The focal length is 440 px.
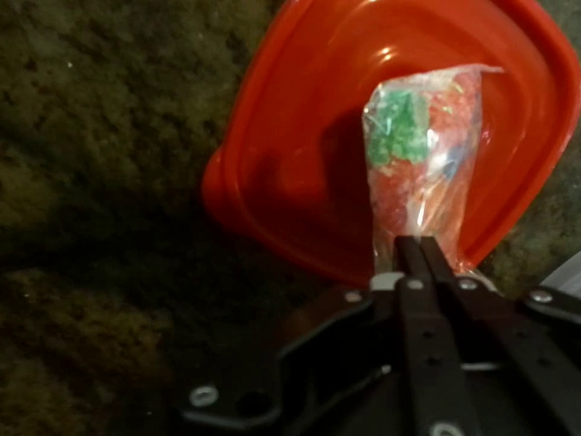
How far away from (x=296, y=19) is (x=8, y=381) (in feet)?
0.805

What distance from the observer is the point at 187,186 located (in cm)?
22.2

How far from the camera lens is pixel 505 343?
0.090 metres

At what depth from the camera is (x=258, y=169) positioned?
0.676 ft

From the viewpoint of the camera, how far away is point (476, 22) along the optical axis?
19.0cm

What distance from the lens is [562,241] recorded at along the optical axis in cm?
25.0

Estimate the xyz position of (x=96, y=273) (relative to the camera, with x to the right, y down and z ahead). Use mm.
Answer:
(-98, 28, 238)

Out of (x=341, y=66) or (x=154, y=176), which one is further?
(x=154, y=176)

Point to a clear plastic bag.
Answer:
[425,169]

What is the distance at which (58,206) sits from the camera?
222 millimetres

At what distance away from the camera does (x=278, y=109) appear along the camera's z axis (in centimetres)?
19.5

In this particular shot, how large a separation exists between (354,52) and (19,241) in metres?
0.183

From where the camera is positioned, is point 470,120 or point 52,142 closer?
point 470,120

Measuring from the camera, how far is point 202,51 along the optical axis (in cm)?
19.8

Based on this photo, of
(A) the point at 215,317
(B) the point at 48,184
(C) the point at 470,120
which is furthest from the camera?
(A) the point at 215,317

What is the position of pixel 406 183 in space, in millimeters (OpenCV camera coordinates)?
(44, -13, 164)

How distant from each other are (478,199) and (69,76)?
20.1cm

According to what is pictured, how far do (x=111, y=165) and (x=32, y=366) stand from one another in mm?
127
